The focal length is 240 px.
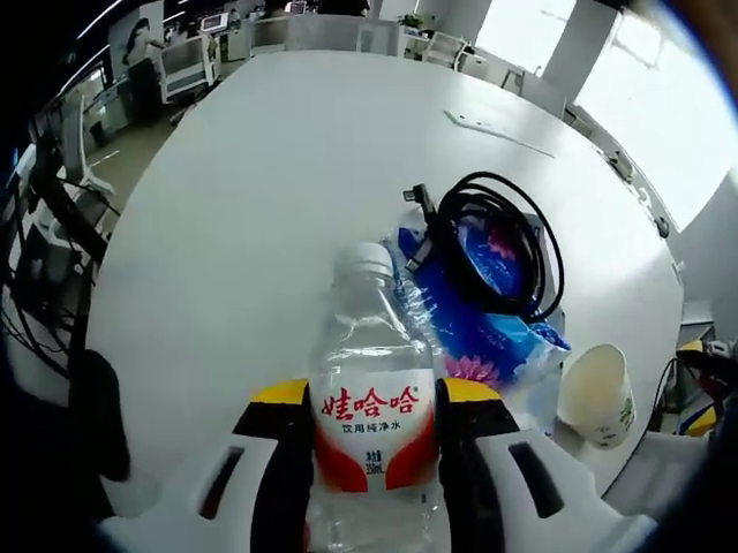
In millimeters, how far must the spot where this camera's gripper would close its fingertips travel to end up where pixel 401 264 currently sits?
66

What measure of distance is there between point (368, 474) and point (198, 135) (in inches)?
15.08

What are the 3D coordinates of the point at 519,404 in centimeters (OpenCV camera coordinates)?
(10.1, 9.2, 13.3)

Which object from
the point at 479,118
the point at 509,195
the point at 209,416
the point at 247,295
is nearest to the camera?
the point at 209,416

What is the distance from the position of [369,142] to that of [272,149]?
0.11 meters

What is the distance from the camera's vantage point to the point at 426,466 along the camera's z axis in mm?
69

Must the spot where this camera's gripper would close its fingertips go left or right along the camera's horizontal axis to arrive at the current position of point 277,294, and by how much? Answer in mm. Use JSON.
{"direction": "left", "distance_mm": 61}

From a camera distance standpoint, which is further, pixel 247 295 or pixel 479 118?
pixel 479 118

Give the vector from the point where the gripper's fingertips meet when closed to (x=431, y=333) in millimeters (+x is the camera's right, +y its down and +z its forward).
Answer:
(34, -17, 9)

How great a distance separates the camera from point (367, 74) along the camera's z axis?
41.2 centimetres

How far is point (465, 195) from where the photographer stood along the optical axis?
163 millimetres

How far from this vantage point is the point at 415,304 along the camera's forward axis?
0.14 metres

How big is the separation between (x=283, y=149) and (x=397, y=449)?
0.27 meters

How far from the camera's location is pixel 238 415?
0.347ft

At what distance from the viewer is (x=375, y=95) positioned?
0.34 meters

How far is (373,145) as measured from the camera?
24.6 centimetres

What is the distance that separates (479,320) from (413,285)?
45 millimetres

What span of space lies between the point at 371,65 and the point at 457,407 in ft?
2.42

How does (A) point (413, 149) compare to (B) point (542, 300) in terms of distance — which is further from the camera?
(A) point (413, 149)

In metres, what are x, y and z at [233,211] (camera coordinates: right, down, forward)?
(-0.118, -0.052, 0.171)

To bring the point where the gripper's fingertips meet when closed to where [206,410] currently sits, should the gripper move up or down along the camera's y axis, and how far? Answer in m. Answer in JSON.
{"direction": "down", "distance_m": 0.030}

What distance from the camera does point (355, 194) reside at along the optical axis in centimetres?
20.2

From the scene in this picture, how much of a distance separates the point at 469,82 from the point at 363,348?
0.91 m

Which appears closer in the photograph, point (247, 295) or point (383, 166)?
point (247, 295)

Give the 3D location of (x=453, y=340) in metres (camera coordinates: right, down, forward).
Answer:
(0.044, 0.037, 0.129)

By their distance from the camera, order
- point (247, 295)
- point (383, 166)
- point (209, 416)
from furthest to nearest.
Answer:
point (383, 166), point (247, 295), point (209, 416)

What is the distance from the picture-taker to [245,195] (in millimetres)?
181
